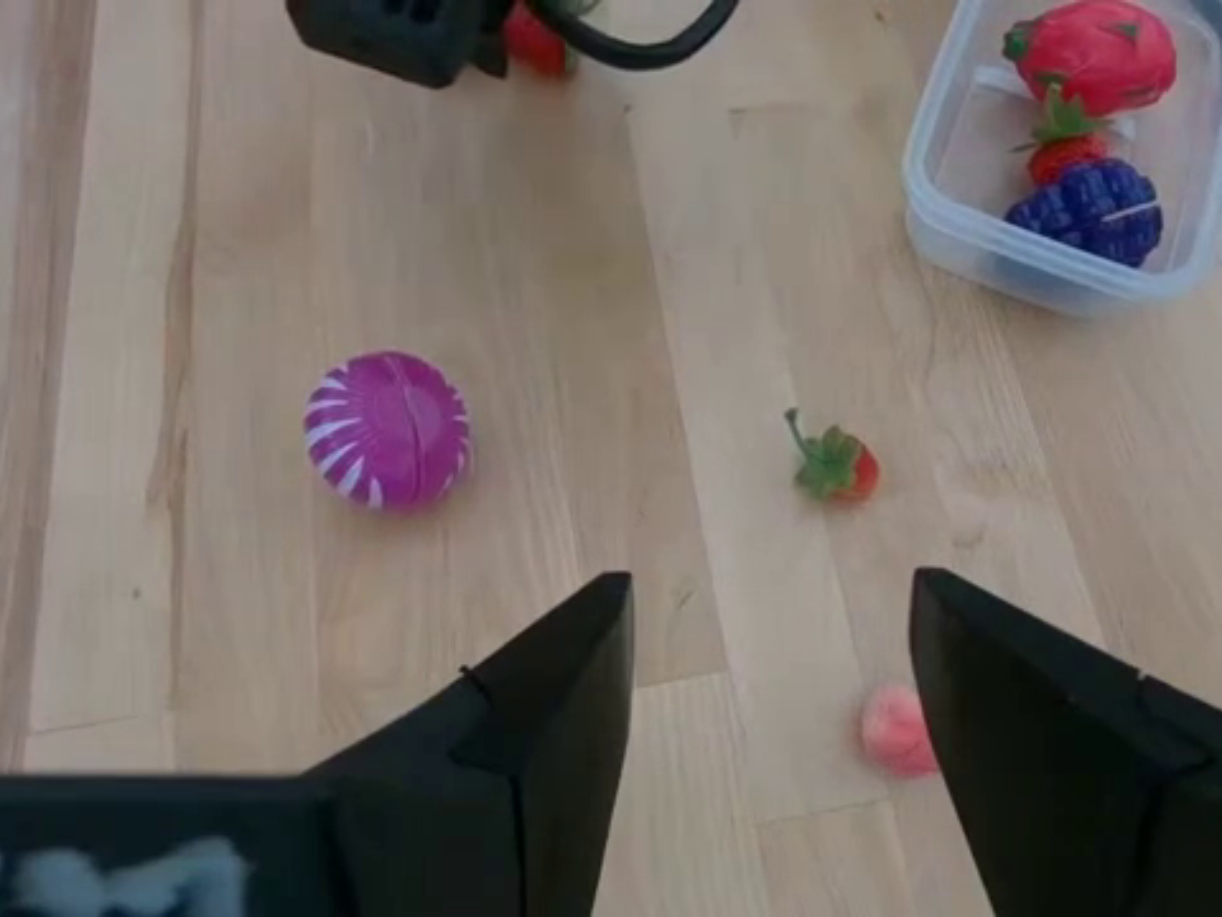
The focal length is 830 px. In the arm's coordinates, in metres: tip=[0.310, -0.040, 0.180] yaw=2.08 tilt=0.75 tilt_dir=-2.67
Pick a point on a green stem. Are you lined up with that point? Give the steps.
Green stem: pixel (833, 464)
Going straight down, the gripper lands at: (700, 725)
Gap right in the image ≈ 0.048 m
Gap up in the image ≈ 0.092 m
Image right, in the arm's axes = (cos(yaw), sin(yaw)) = (cos(2.08), sin(2.08)) = (-0.487, 0.873)
Image up, in the arm's axes = (-sin(yaw), cos(yaw)) = (-0.873, -0.487)
Move = gap right × image right + gap up × image up = 0.048 × (-0.487, 0.873) + 0.092 × (-0.873, -0.487) = (-0.104, -0.003) m
Goal = tip + move = (0.310, -0.040) + (-0.104, -0.003) = (0.206, -0.043) m
Length of the move = √((-0.104)² + (-0.003)²) = 0.104 m
Lined up (within 0.02 m)? 0.104 ≥ 0.02, so no
